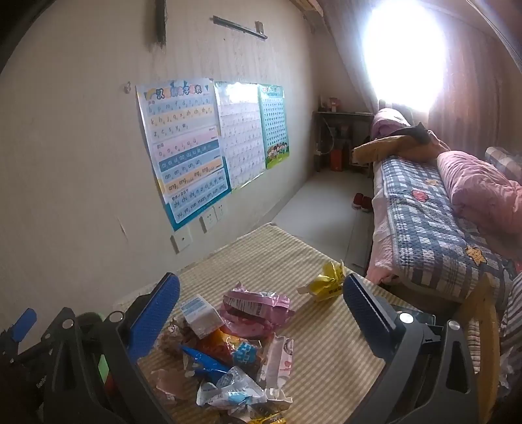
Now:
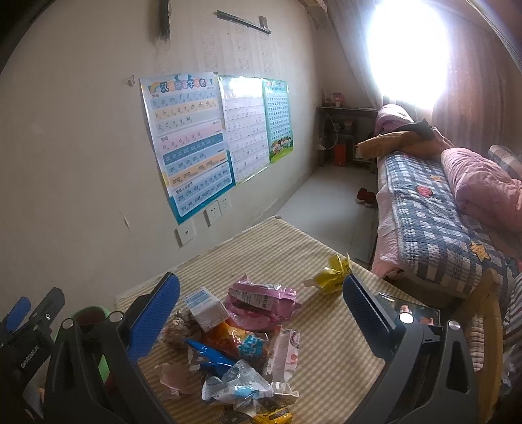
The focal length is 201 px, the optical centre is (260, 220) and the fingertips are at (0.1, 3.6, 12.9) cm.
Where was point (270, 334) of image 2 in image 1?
[264, 341]
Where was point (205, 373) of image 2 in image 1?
[200, 380]
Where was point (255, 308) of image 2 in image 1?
[250, 315]
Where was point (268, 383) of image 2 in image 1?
[262, 389]
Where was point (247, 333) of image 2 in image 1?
[241, 340]
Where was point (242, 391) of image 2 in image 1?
[236, 397]
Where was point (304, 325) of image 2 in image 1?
[299, 332]
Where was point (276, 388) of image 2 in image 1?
[269, 394]
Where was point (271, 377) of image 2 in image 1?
[265, 383]
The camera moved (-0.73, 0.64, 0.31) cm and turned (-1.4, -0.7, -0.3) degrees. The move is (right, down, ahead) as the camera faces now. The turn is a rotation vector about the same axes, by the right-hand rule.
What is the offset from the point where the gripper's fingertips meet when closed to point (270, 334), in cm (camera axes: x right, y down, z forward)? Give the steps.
Same point in image 1: (264, 341)
Lens distortion: too large to triangulate
Depth ≈ 29.9 cm
Right of the camera ≈ 1.6 cm
Down from the camera ≈ 19.3 cm
Offset = (right, down, depth) − fingertips = (1.6, 19.3, 29.9) − (0.1, 3.6, 12.9) = (1.5, 15.7, 17.0) cm
Would closing now pinch that exact spot? no
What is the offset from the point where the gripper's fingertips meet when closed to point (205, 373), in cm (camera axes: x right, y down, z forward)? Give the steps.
Same point in image 1: (200, 380)
Lens distortion: too large to triangulate
Depth ≈ 22.0 cm
Right of the camera ≈ -8.1 cm
Down from the camera ≈ 22.4 cm
Offset = (right, down, depth) − fingertips = (-8.1, 22.4, 22.0) − (0.1, 3.6, 12.9) = (-8.2, 18.8, 9.1) cm
Would closing now pinch that exact spot? no
